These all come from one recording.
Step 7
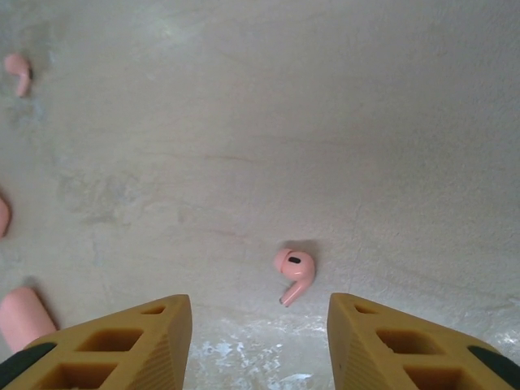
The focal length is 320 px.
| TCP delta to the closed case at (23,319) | 0.190 m to the left, 0.132 m down, 0.111 m forward |
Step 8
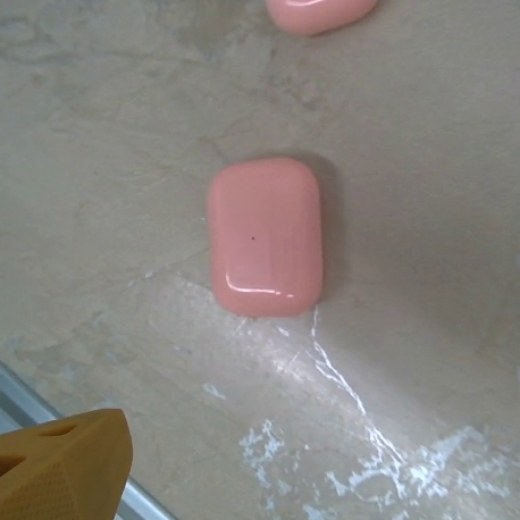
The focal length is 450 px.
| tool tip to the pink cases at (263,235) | 0.087 m |
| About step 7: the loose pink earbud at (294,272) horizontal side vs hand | Right |
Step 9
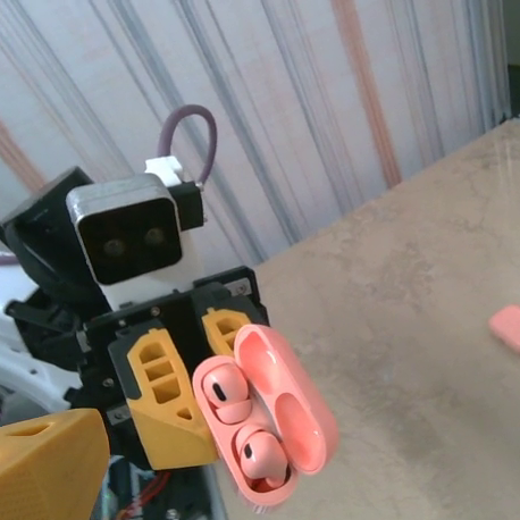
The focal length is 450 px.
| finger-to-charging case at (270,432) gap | 0.074 m |
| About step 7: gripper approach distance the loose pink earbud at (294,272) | 0.055 m |
